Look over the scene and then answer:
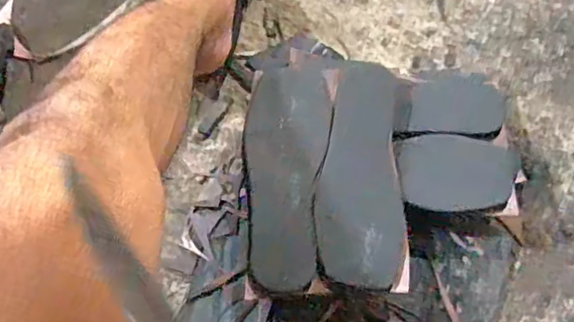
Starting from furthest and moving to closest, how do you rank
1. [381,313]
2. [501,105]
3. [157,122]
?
[501,105]
[381,313]
[157,122]

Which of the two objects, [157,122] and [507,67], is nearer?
[157,122]

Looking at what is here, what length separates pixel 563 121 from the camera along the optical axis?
0.677 metres

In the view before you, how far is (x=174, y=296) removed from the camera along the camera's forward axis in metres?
0.585

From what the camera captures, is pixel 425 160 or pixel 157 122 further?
pixel 425 160

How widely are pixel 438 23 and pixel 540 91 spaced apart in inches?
5.84

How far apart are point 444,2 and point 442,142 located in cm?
20.4

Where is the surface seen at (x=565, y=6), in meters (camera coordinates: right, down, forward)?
(0.348, -0.194, 0.710)

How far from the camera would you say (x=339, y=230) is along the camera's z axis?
570mm

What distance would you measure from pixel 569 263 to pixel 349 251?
10.32 inches

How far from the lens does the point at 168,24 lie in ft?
1.457

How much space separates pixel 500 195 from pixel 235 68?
0.334 metres

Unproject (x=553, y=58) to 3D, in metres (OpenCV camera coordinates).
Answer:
(0.326, -0.125, 0.696)

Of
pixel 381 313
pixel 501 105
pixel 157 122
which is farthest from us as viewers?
pixel 501 105

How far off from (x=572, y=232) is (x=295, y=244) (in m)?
0.320

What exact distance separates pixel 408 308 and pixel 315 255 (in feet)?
0.380

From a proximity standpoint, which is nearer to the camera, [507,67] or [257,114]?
[257,114]

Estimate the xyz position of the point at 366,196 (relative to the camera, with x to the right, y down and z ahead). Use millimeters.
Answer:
(81, 36, 576)

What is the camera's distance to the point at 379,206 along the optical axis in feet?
1.873

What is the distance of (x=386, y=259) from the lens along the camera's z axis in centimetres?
55.5

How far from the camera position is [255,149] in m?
0.606

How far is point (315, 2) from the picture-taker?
0.710 m

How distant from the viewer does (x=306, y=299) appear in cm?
56.3
